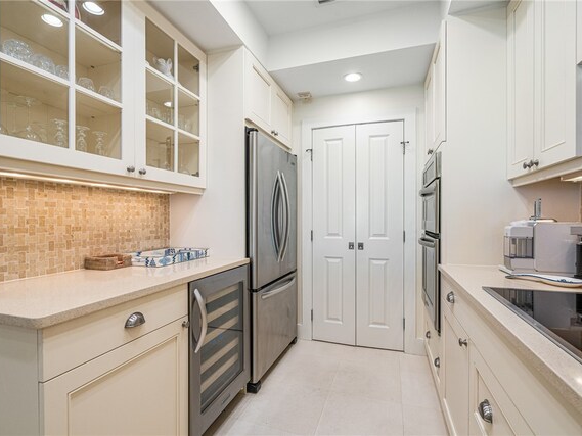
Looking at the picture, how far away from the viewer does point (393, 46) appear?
2.10 metres

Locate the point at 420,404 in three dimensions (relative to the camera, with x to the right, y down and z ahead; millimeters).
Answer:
(814, 1175, 1931)

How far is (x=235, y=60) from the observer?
6.79ft

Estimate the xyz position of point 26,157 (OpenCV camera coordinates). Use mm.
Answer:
(-961, -219, 1096)

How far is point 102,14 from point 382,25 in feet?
5.63

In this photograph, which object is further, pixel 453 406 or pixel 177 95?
pixel 177 95

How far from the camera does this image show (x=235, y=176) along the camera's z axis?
207 centimetres

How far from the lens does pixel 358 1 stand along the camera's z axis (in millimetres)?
2027

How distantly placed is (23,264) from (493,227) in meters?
2.40

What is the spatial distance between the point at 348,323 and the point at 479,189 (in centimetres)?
163

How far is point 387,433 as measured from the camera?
1.68 metres

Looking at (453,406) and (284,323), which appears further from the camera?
(284,323)

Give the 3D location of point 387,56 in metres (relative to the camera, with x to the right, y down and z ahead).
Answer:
(0.68, -1.15, 2.17)

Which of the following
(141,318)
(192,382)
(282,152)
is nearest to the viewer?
(141,318)

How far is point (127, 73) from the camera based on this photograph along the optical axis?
4.94 ft

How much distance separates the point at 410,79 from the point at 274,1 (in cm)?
125

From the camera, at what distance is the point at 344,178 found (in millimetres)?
2823

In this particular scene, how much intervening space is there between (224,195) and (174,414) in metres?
1.27

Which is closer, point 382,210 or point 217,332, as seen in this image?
point 217,332

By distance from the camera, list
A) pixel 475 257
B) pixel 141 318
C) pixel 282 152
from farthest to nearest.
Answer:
pixel 282 152 > pixel 475 257 > pixel 141 318

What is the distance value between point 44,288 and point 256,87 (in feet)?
5.86

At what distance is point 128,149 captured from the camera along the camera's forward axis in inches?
59.6

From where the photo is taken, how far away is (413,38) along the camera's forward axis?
206 centimetres
